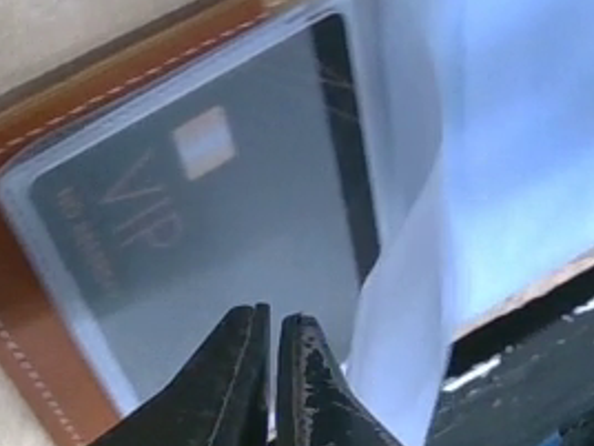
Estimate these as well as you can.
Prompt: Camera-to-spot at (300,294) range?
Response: Approximately 17.7 centimetres.

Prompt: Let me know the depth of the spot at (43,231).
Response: Close to 13.6 centimetres.

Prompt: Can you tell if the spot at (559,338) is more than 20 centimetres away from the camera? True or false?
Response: True.

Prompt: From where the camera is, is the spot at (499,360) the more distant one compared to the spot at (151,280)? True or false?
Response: True.

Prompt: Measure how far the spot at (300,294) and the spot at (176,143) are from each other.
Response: About 4.8 centimetres.

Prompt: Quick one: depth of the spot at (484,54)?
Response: About 15.9 centimetres.

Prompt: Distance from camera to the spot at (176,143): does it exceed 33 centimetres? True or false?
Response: False.

